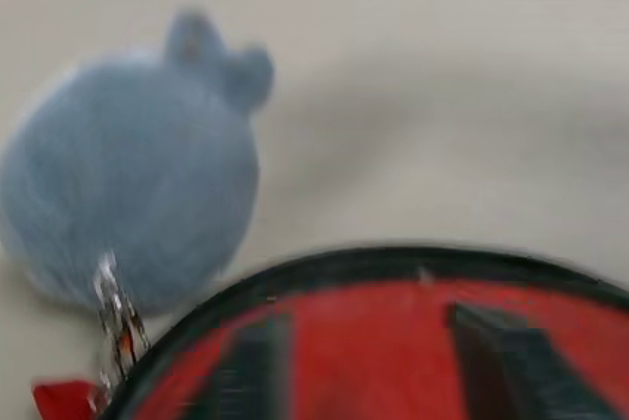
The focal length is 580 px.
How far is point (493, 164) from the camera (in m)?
0.280
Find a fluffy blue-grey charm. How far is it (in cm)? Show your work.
Location: (132, 164)
Opposite edges: (64, 82), (234, 253)
Apparent size = √((234 - 64)² + (253 - 82)²) = 241 px
True size ≈ 7.1 cm
Depth = focal length · true size / apparent size = 580 · 7.1 / 241 = 17.1 cm
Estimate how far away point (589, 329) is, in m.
0.170
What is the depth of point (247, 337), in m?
0.086
